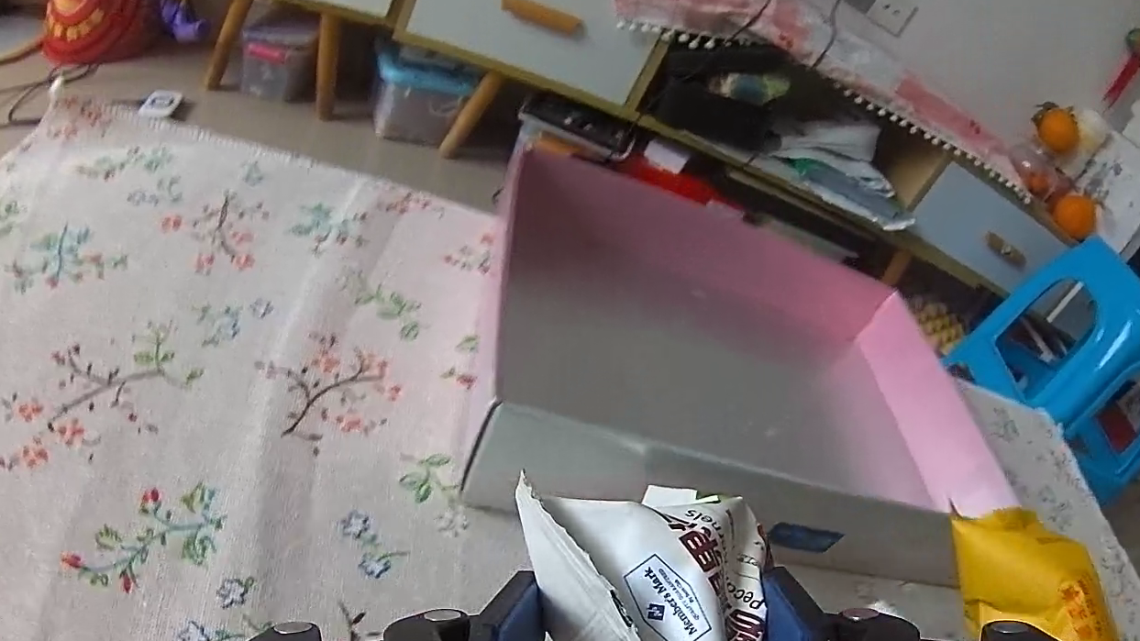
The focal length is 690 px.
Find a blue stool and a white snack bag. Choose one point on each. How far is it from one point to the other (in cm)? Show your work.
Blue stool: pixel (1136, 335), depth ≈ 91.7 cm
White snack bag: pixel (652, 595), depth ≈ 13.0 cm
Gap across the image ≈ 80.6 cm
Depth gap = 91.7 - 13.0 = 78.7 cm
Distance = sqrt(gap across the image^2 + depth gap^2) = sqrt(80.6^2 + 78.7^2) = 112.7 cm
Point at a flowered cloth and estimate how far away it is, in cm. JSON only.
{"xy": [198, 359], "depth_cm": 20.4}
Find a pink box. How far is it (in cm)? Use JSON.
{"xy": [662, 343], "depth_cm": 33.6}
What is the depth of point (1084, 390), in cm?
97.9
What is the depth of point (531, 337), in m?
0.291
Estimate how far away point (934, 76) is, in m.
1.224
